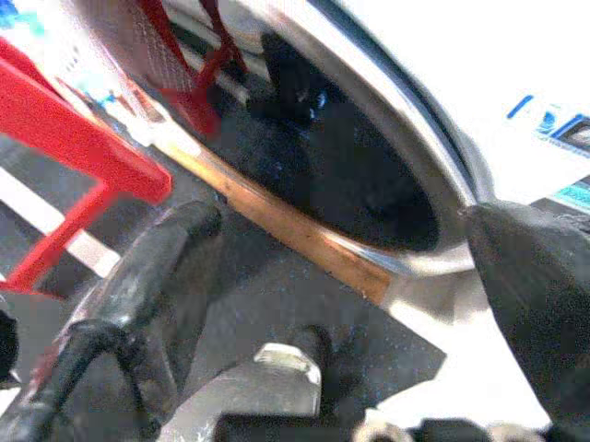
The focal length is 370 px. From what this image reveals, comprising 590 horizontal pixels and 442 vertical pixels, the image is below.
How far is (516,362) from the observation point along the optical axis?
0.08m

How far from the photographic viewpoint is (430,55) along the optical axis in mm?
163

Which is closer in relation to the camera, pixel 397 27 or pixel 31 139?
pixel 397 27

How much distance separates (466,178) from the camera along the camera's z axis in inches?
8.81

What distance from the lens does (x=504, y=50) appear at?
0.14 m

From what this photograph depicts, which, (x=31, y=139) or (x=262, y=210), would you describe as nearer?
(x=31, y=139)

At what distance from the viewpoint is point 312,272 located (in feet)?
2.08

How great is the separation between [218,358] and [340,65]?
550 millimetres

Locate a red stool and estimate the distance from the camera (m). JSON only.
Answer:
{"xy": [75, 146], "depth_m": 0.495}

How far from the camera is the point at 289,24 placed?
17.4 cm

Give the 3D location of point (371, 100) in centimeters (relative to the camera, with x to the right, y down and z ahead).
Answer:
(3.8, -5.8, 18.6)

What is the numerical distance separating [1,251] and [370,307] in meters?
0.69

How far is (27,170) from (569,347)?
89.0 cm

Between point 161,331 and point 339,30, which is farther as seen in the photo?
point 339,30

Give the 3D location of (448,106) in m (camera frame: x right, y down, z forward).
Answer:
(0.075, -0.054, 0.184)

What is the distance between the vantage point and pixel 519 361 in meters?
0.08

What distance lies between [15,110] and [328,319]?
1.654ft

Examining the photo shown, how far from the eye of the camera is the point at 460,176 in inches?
8.65
